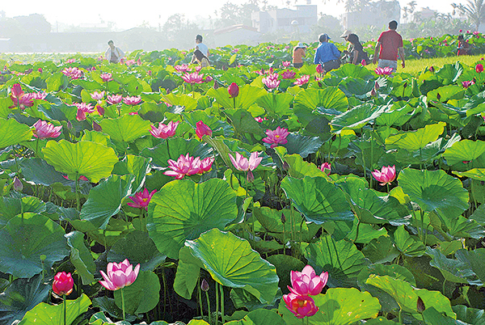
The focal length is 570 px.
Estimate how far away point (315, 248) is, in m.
3.357
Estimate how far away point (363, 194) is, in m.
3.523
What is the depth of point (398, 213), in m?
3.494
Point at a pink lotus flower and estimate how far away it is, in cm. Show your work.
Position in the image: (119, 275)
Opposite edges: (100, 283), (139, 267)
Apparent span = sqrt((139 - 100)^2 + (283 - 267)^2) = 42 px
Actual span ≈ 22.7 cm
Depth = focal length * actual span / apparent span = 570 * 22.7 / 42 = 308.1 cm
